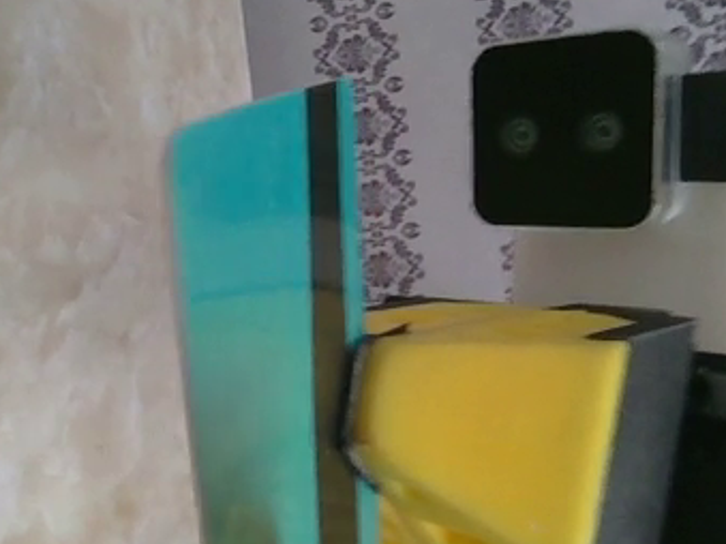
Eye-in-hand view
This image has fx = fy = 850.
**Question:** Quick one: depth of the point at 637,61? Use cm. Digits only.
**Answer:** 18.0

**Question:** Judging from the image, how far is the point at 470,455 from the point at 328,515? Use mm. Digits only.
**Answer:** 21

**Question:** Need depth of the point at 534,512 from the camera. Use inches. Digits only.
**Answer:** 4.5

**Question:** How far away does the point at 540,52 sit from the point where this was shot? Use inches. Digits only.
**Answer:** 7.5

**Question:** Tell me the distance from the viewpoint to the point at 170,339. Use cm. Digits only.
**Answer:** 47.5

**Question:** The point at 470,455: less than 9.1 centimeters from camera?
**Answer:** no

